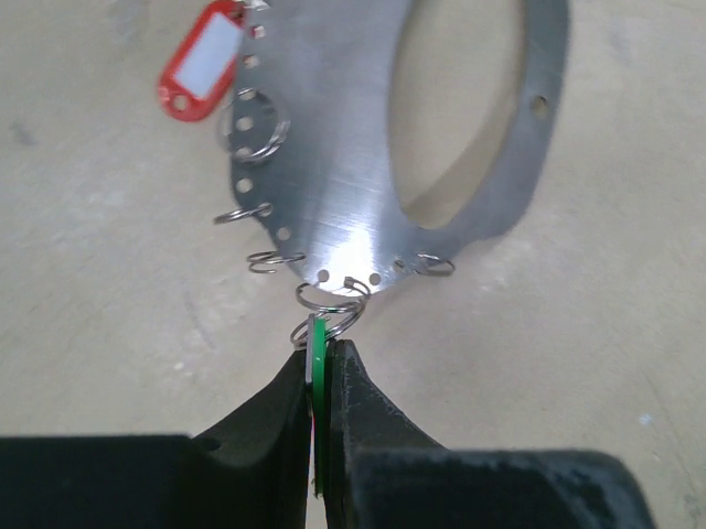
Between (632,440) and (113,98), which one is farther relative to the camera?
(632,440)

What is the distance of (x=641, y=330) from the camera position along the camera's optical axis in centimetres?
20.9

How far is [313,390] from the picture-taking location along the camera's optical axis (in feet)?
0.365

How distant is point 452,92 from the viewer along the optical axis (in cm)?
18.8

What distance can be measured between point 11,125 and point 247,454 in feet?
0.606

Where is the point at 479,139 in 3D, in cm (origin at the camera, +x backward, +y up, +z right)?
(-19.2, 5.1, 5.1)

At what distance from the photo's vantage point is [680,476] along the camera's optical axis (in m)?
0.222

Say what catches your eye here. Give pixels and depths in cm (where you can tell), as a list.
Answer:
- keyring (275, 143)
- green tag (318, 331)
- red tag (202, 61): 18.0 cm

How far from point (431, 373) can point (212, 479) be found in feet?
0.575

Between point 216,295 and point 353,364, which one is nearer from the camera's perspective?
point 353,364

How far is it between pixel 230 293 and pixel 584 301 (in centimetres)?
15.2

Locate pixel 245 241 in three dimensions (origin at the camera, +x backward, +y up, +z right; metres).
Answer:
(-0.194, 0.009, -0.044)

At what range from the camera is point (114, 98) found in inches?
7.19

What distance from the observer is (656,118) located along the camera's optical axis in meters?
0.194

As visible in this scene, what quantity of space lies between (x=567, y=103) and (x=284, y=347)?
155 millimetres

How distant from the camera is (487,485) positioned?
0.032 meters

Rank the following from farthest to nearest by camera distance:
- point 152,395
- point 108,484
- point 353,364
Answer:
point 152,395, point 353,364, point 108,484

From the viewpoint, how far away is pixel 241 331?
7.89 inches
